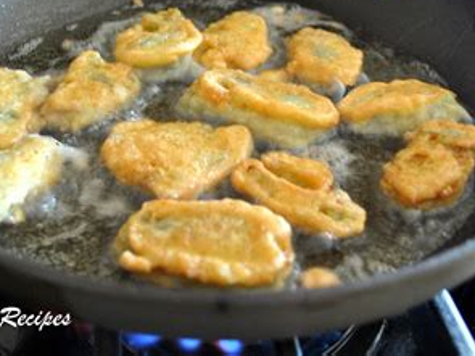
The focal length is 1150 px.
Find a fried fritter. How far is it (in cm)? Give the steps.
Position in the image: (206, 242)
Edge pixels: (116, 237), (292, 248)
Size in pixels = sqrt((292 - 116)^2 + (248 - 237)^2) = 176 px
Real size ≈ 7.3 cm
Depth = focal length * real size / size in pixels = 1150 * 7.3 / 176 = 47.7 cm
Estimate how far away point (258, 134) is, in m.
0.566
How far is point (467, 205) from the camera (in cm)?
52.6
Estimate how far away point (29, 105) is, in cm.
57.1
